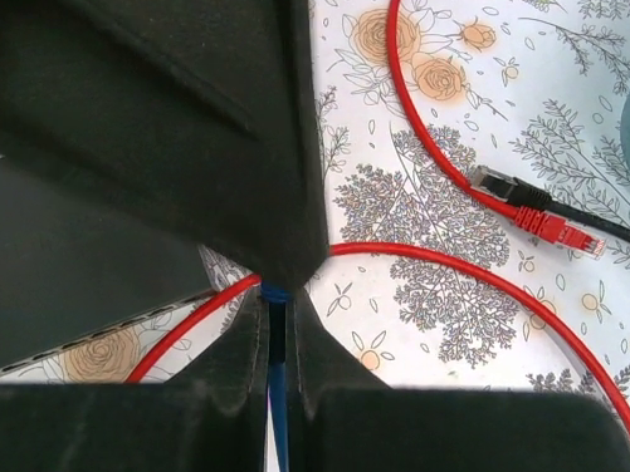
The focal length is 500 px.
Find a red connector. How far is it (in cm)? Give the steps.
Pixel: (551, 229)
Opposite edges: (516, 217), (604, 245)
Size in pixels = sqrt((604 - 516)^2 + (245 - 217)^2) = 92 px
Real size ≈ 4.4 cm
Depth = focal length * real size / size in pixels = 500 * 4.4 / 92 = 23.9 cm
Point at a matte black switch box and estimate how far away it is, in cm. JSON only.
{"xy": [5, 268], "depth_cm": 23.0}
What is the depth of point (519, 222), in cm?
25.1
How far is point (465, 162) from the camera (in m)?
0.274
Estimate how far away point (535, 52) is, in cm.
29.1
